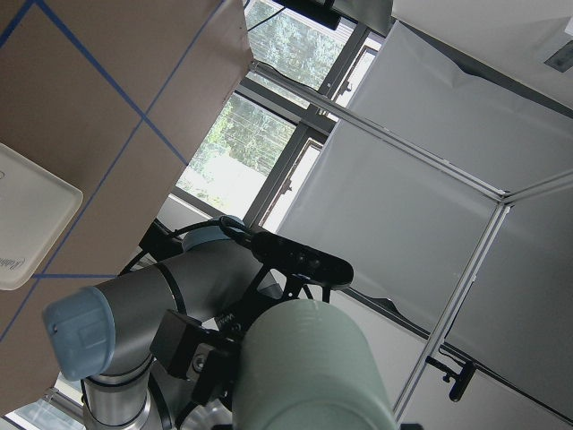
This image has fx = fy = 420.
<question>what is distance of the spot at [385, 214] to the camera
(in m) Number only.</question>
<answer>2.59</answer>
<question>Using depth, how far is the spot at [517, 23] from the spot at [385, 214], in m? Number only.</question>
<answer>1.25</answer>
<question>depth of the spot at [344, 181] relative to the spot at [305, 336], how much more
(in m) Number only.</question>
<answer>2.44</answer>
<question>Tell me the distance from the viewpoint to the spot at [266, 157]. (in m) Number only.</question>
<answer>2.75</answer>
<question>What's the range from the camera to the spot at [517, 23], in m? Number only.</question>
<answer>2.22</answer>
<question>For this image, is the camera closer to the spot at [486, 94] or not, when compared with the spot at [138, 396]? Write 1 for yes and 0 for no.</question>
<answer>0</answer>
